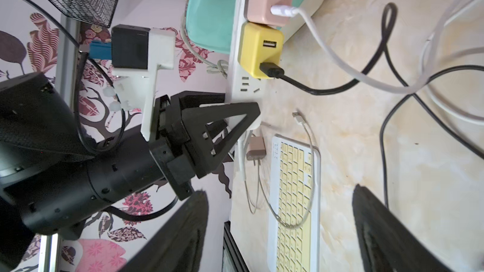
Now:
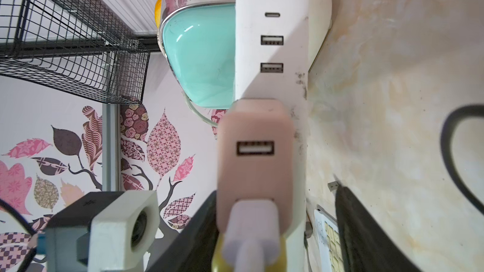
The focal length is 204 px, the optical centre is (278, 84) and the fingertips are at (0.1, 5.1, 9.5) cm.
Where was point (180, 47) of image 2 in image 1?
out of view
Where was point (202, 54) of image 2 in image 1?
out of view
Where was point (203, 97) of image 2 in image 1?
[198, 35]
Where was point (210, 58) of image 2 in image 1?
[223, 4]
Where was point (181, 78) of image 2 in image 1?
[195, 12]
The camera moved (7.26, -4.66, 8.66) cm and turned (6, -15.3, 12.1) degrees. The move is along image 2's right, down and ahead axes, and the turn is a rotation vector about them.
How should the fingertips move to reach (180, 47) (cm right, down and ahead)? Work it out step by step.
Match in image 1: out of view, so can't triangulate
Depth by eye ~ 22.0 cm
Right of the camera ~ -10.5 cm
Down from the camera ~ -3.8 cm
From the fingertips = (right, down, depth) - fingertips = (-10.5, -3.8, 22.0) - (0.1, 5.1, 9.5) = (-10.6, -8.9, 12.5) cm
Is that point where the fingertips would close? no
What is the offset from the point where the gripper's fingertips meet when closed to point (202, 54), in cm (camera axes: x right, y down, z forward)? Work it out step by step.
Match in image 1: out of view, so can't triangulate
Depth by eye ~ 23.2 cm
Right of the camera ~ -8.6 cm
Down from the camera ~ -3.1 cm
From the fingertips = (right, down, depth) - fingertips = (-8.6, -3.1, 23.2) - (0.1, 5.1, 9.5) = (-8.7, -8.2, 13.7) cm
Is that point where the fingertips would close? no
